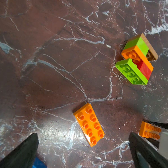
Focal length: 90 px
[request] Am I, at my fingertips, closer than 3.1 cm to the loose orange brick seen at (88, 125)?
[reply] No
